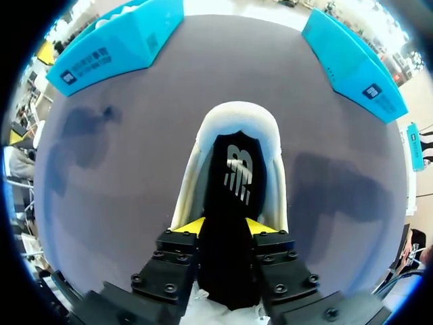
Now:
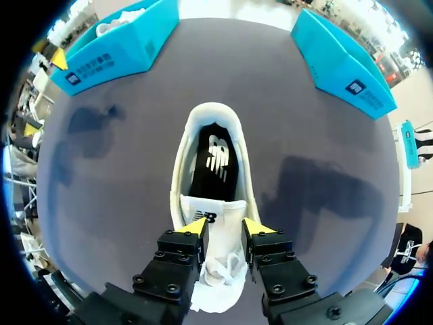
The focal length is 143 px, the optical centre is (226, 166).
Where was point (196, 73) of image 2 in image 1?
[204, 70]
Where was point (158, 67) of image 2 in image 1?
[161, 64]
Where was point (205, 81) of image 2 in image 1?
[214, 79]
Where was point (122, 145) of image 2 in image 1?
[119, 152]
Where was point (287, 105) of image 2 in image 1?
[305, 108]
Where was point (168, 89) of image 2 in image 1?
[172, 88]
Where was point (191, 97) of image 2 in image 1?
[199, 97]
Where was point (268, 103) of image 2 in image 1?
[286, 106]
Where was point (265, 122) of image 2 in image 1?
[284, 126]
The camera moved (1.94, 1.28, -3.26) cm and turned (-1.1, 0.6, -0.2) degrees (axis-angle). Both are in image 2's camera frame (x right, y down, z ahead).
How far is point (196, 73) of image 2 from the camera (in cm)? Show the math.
Same point in image 1: (204, 70)
Lens distortion: too large to triangulate
Depth by eye ≈ 24.3 cm
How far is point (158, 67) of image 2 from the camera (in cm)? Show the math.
Same point in image 1: (161, 64)
Lens distortion: too large to triangulate
Depth by eye ≈ 24.0 cm
